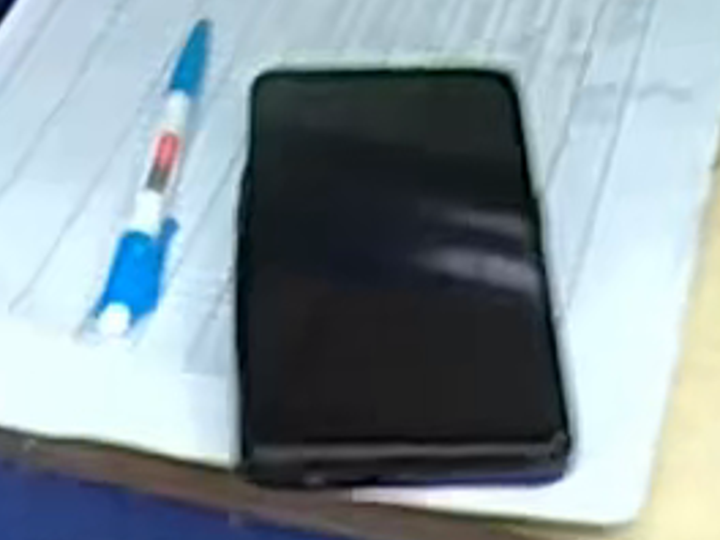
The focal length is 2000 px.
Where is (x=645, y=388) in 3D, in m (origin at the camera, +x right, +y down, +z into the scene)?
(0.067, 0.028, 0.467)

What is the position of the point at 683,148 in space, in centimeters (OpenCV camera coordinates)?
(8.8, -3.3, 54.3)

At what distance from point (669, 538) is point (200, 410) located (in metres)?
0.111

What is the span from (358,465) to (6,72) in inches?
7.73

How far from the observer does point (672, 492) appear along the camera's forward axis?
17.45 inches

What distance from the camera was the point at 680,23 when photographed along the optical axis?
590 millimetres

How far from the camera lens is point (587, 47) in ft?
1.912

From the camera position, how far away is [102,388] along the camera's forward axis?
471 mm

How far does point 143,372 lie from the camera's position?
0.476 m

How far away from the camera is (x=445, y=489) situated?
1.436 feet

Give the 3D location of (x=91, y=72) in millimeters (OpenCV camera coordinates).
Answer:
(-77, -56, 575)

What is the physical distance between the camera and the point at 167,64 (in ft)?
1.902

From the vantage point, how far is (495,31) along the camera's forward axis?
592 millimetres

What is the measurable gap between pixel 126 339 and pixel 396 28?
0.156 m

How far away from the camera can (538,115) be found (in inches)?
21.87
